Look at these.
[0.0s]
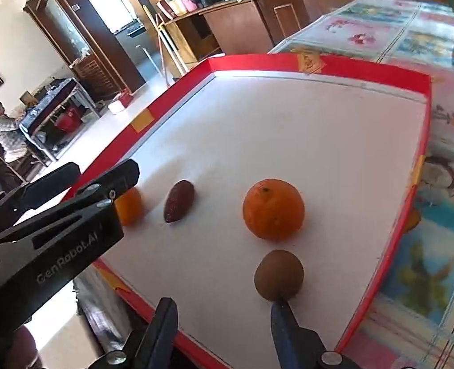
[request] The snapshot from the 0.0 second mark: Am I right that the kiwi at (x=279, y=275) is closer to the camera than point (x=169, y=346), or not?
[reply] No.
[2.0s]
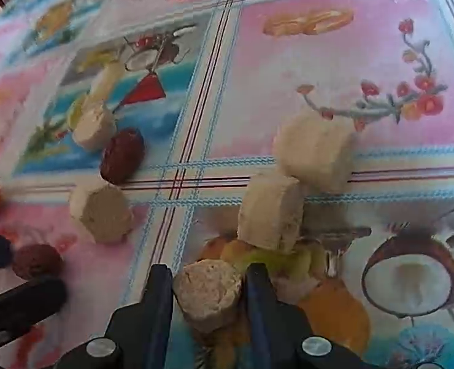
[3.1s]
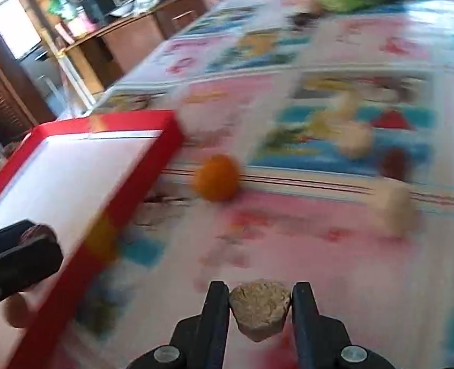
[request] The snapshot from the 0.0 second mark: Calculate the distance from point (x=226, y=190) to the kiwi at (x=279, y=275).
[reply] It comes to 8.3 cm.
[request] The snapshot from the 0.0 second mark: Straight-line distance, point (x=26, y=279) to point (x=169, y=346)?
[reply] Roughly 5.8 cm in a straight line.
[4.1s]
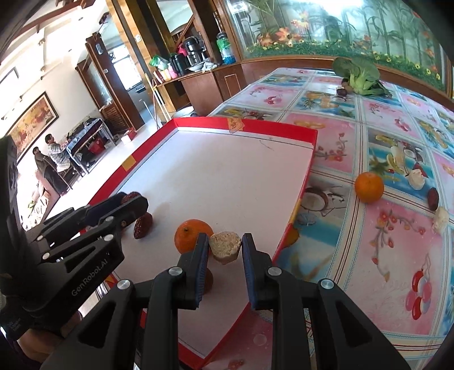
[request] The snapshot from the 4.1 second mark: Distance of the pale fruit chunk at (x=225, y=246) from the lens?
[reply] The camera is 11.1 cm from the pale fruit chunk at (x=225, y=246).
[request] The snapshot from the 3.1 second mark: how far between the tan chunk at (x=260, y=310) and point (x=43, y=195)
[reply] Close to 28.5 cm.
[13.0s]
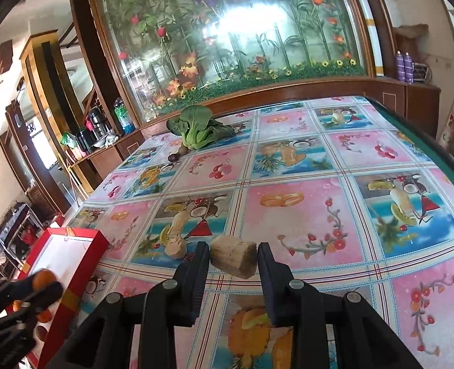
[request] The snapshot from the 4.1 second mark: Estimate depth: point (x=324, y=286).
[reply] About 6.2 cm.
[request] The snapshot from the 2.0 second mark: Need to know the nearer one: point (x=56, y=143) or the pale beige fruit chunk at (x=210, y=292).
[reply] Looks like the pale beige fruit chunk at (x=210, y=292).
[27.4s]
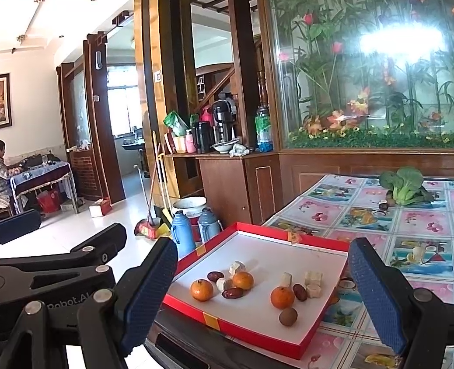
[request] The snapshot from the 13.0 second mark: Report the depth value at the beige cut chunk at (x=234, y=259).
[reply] Maybe 10.7 cm.
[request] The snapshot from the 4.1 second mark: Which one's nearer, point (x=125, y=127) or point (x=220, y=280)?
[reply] Point (x=220, y=280), by the look of it.
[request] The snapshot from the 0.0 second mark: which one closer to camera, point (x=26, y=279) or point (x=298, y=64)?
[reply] Point (x=26, y=279) is closer.
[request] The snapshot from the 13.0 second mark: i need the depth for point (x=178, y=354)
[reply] Depth: 10.6 cm.
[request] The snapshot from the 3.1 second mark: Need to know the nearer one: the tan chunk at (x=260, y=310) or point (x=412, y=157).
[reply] The tan chunk at (x=260, y=310) is closest.
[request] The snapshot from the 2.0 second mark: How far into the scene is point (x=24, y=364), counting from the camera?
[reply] Somewhere near 13.3 cm.
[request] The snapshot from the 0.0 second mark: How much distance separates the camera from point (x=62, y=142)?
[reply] That's 315.9 cm.
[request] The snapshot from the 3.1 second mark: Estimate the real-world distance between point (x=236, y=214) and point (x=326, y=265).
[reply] I get 6.6 cm.
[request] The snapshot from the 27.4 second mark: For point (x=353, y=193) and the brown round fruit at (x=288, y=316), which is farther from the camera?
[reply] Point (x=353, y=193) is deeper.
